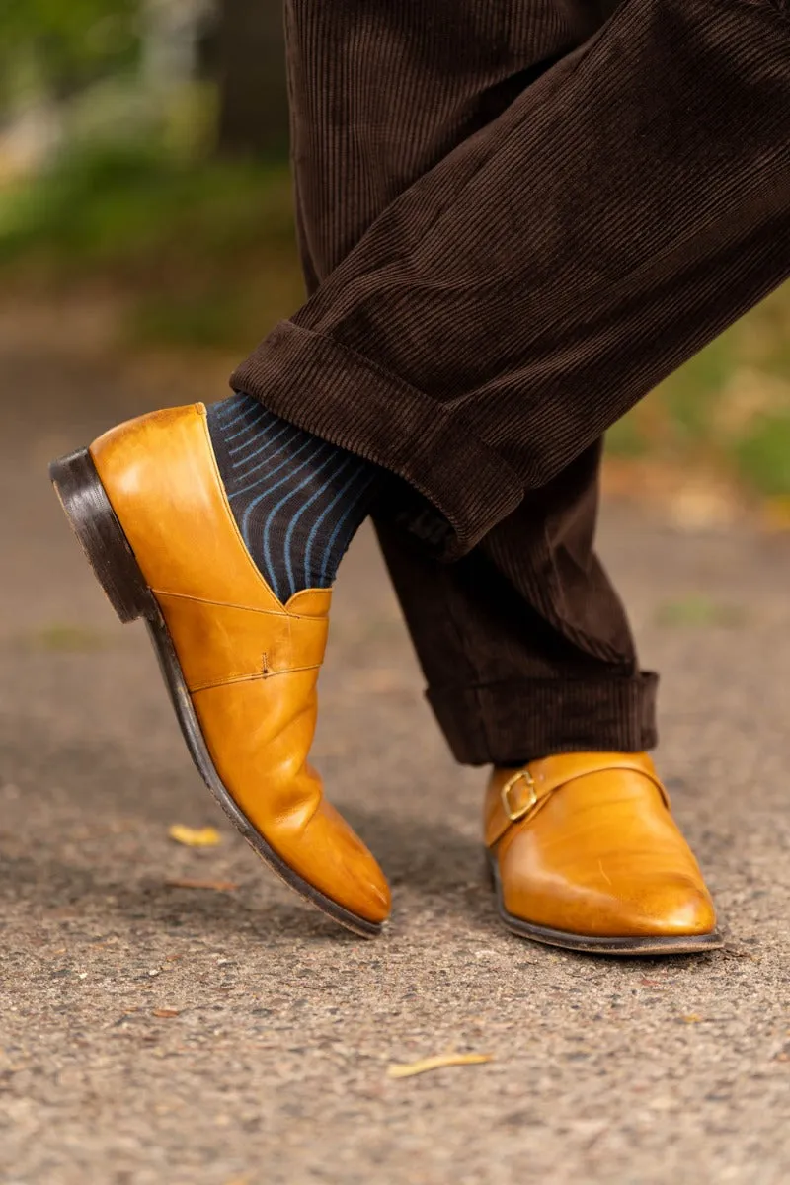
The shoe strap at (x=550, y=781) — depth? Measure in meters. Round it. 1.14
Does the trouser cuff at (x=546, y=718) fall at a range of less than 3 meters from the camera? yes
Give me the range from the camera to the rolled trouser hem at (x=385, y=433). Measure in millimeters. 1030
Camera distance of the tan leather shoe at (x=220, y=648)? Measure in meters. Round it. 1.05
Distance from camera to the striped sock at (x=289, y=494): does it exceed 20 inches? yes
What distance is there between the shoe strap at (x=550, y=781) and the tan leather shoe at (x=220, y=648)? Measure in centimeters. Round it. 20
